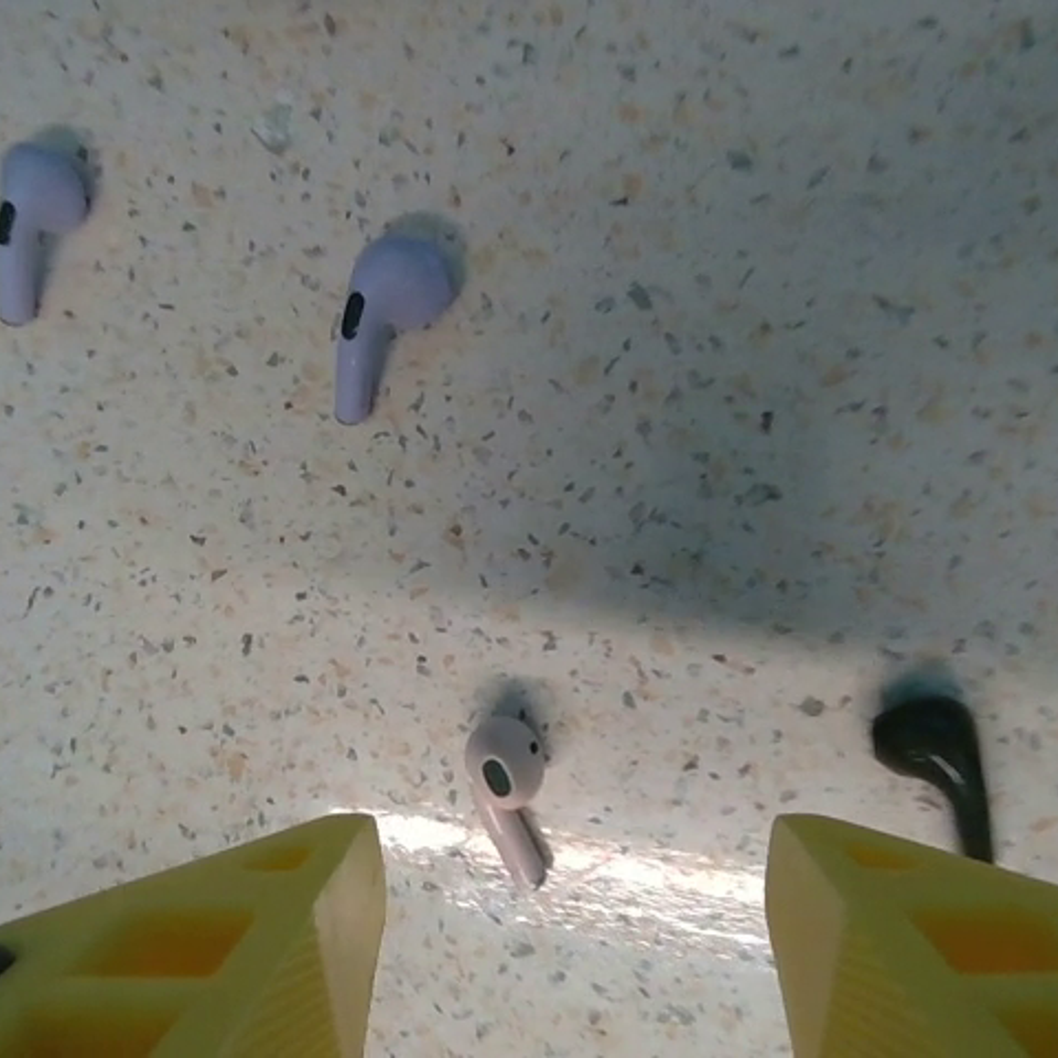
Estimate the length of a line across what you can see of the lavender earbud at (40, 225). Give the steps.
Real size ≈ 3.1 cm
Endpoints: (30, 320), (48, 152)
Size in pixels = √((48 − 30)² + (320 − 152)²) = 169 px
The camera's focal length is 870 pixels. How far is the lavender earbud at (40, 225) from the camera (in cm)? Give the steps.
Distance from the camera = focal length × real size ÷ size in pixels = 870 × 3.1 ÷ 169 = 16.0 cm
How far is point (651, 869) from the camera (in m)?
0.153
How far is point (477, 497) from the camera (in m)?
0.152
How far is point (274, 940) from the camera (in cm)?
6.5
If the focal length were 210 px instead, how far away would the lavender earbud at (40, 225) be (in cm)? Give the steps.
Distance from the camera = focal length × real size ÷ size in pixels = 210 × 3.1 ÷ 169 = 3.9 cm
